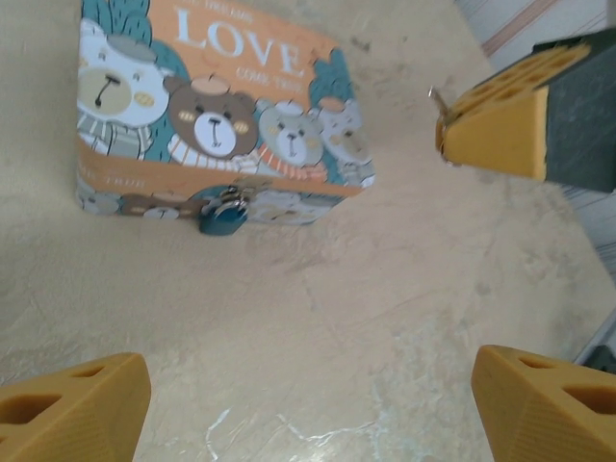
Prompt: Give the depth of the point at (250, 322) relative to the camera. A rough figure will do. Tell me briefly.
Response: Looks like 248 mm.

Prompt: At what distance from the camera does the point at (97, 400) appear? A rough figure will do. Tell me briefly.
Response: I'd say 73 mm.

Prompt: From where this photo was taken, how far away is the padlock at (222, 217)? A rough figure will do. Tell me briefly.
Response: Its depth is about 238 mm.

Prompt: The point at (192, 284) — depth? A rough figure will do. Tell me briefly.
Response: It's roughly 238 mm from the lens.

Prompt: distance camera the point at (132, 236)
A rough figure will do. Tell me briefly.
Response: That's 230 mm.

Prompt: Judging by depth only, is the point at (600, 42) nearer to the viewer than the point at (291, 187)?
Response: Yes

